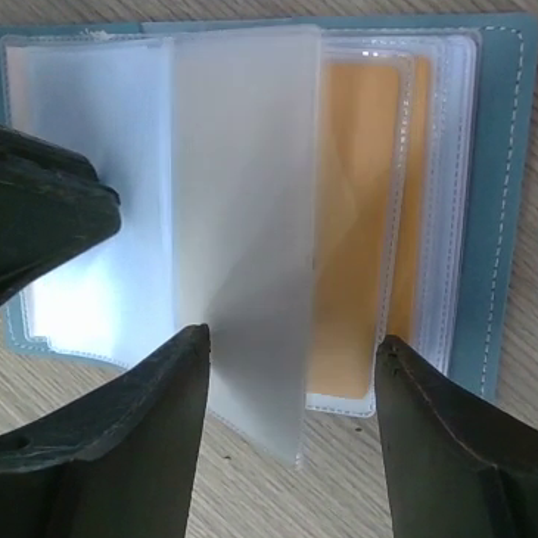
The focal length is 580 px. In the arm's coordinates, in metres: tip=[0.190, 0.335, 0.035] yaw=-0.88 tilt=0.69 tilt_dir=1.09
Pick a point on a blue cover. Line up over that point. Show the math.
Blue cover: at (512, 33)
Where the gripper would land: (297, 335)
Error right in the image: about 0.047 m
Error up in the image: about 0.076 m
Image right, in the arm's axes = (cos(yaw), sin(yaw)) = (cos(-0.88), sin(-0.88)) = (0.637, -0.771)
Image up, in the arm's axes = (-sin(yaw), cos(yaw)) = (0.771, 0.637)
Move = error right * image right + error up * image up = 0.047 * (0.637, -0.771) + 0.076 * (0.771, 0.637) = (0.089, 0.012) m
Target = tip + move = (0.190, 0.335) + (0.089, 0.012) = (0.279, 0.347) m
Distance to move = sqrt(0.089^2 + 0.012^2) = 0.090 m
Lined up before the move (within 0.02 m)? 0.090 >= 0.02, so no
